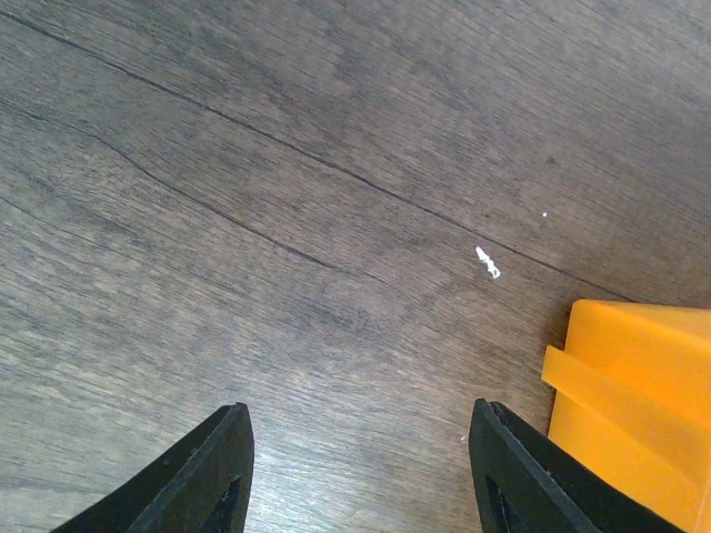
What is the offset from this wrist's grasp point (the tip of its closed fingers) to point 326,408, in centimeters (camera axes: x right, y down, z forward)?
(-1.3, 1.7, 6.9)

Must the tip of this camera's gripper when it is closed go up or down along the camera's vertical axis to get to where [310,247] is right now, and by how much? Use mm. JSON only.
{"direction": "up", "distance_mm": 43}

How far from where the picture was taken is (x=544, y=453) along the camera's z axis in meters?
0.067

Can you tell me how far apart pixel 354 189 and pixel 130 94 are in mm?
77

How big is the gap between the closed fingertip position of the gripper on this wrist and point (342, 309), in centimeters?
6.7

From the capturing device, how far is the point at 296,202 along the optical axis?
15.0cm

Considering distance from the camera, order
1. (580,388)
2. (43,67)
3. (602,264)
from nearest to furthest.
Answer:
(43,67), (580,388), (602,264)

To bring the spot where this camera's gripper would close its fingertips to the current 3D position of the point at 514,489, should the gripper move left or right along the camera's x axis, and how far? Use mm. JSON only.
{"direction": "right", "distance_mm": 24}

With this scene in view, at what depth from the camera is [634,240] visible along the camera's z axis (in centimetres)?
17.6

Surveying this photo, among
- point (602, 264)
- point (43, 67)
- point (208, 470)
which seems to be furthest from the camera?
point (602, 264)

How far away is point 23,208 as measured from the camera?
13.5 centimetres

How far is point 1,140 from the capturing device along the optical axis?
131 millimetres

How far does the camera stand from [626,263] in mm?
177

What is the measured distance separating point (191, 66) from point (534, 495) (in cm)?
14.6

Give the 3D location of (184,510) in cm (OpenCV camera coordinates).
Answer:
(-2.5, 3.4, 6.1)

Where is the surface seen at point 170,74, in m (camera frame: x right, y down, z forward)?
(-0.060, -0.062, 0.136)

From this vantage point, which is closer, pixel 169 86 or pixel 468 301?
pixel 169 86

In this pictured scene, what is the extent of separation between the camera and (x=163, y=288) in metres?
0.146

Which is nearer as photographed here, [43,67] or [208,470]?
[208,470]

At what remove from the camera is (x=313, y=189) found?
5.91 inches

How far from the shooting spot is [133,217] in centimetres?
14.1

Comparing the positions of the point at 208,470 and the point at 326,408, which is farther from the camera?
the point at 326,408

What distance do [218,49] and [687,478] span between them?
0.182m

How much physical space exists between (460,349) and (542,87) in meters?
0.103

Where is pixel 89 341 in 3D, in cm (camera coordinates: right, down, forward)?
(-9.1, 2.4, 14.5)

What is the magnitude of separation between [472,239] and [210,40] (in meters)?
0.112

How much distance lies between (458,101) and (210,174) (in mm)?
90
